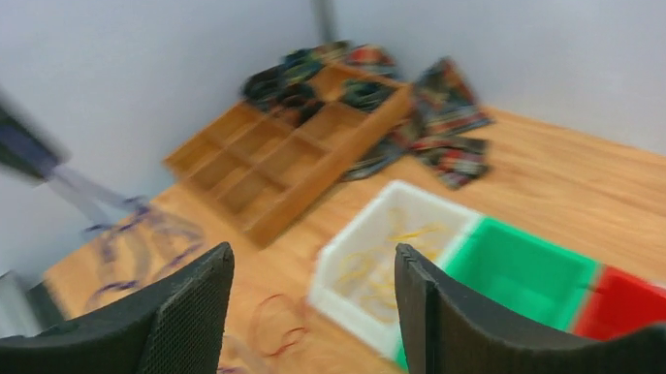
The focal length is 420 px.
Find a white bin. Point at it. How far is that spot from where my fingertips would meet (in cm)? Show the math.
Where the fingertips would meet: pixel (314, 255), depth ≈ 14.9 cm
White bin: pixel (408, 209), depth ≈ 53.1 cm
Ahead = object depth − fingertip depth = 53.1 − 14.9 = 38.2 cm
Right of the fingertips ≈ 10.4 cm
Down from the fingertips ≈ -0.7 cm
Total distance = √(ahead² + right² + down²) = √(38.2² + 10.4² + (-0.7)²) = 39.6 cm
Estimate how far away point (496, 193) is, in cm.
59.0
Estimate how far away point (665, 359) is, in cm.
3.3
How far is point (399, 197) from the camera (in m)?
0.526
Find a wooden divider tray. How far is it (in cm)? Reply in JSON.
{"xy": [282, 159], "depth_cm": 66.1}
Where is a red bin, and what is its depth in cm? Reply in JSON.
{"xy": [627, 303], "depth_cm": 39.1}
